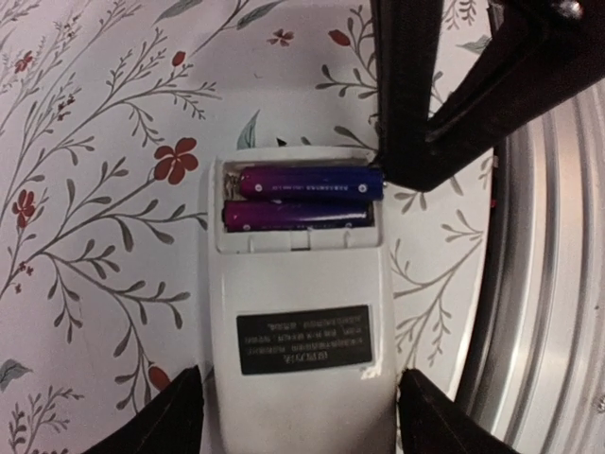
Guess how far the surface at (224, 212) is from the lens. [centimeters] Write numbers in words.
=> Nine centimetres
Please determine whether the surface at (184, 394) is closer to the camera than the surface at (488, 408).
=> Yes
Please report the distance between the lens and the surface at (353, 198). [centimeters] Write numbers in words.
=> Nine centimetres
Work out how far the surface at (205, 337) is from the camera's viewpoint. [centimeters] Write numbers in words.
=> Ten centimetres
